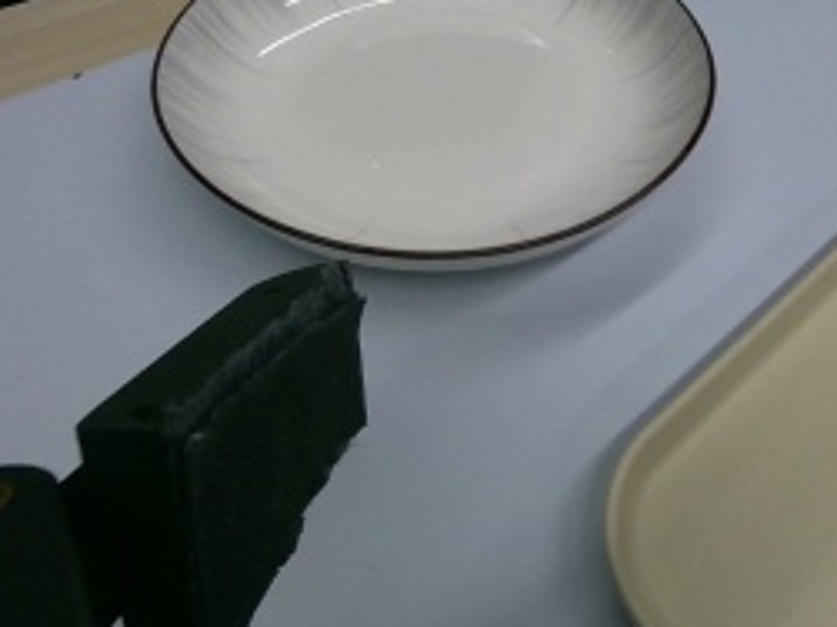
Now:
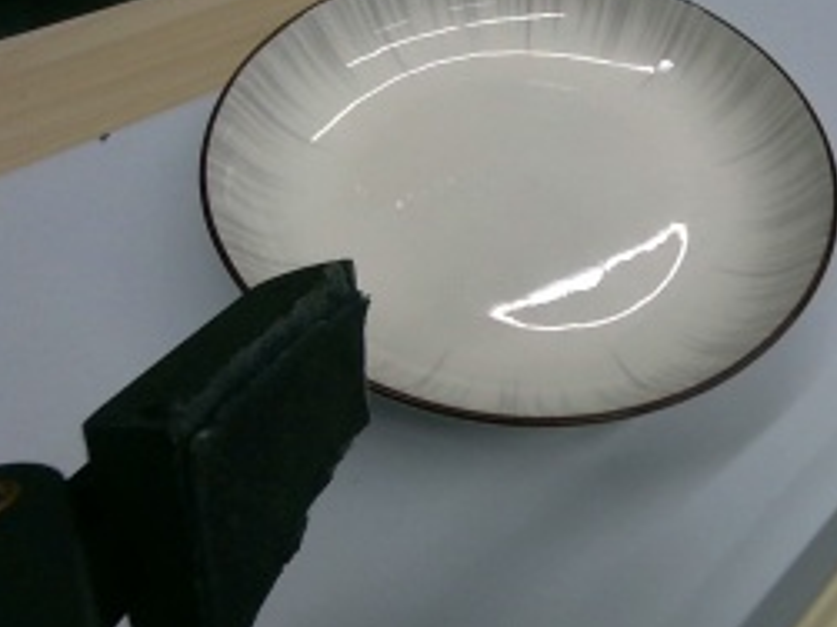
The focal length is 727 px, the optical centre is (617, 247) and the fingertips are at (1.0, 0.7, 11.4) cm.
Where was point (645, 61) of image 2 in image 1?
out of view
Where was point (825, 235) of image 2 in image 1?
[697, 122]
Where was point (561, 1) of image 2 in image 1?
out of view
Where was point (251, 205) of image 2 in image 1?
[202, 113]
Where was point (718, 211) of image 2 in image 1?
[619, 117]
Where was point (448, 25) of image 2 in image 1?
out of view
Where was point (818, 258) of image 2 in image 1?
[689, 135]
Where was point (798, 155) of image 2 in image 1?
[687, 64]
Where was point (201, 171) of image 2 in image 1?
[154, 78]
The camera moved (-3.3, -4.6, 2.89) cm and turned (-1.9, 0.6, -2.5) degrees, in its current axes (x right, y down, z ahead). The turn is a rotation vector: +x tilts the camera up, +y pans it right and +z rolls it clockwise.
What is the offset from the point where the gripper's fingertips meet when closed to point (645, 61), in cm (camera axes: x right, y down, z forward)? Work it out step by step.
Same point in image 1: out of view, so can't triangulate
Depth by eye ≈ 27.0 cm
Right of the camera = (x - centre x) × depth / focal length = (645 - 617) × 27.0 / 727 = 1.0 cm
Down from the camera = (y - centre y) × depth / focal length = (61 - 247) × 27.0 / 727 = -6.9 cm
From the fingertips = (right, down, depth) - fingertips = (1.0, -6.9, 27.0) - (1.0, 0.7, 11.4) = (0.0, -7.6, 15.6) cm
If I closed now, would that point be between the fingertips? no
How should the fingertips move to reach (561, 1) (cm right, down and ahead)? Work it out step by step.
Same point in image 1: out of view, so can't triangulate
Depth by eye ≈ 27.1 cm
Right of the camera = (x - centre x) × depth / focal length = (561 - 617) × 27.1 / 727 = -2.1 cm
Down from the camera = (y - centre y) × depth / focal length = (1 - 247) × 27.1 / 727 = -9.2 cm
From the fingertips = (right, down, depth) - fingertips = (-2.1, -9.2, 27.1) - (1.0, 0.7, 11.4) = (-3.1, -9.9, 15.7) cm
If I closed now, would that point be between the fingertips? no
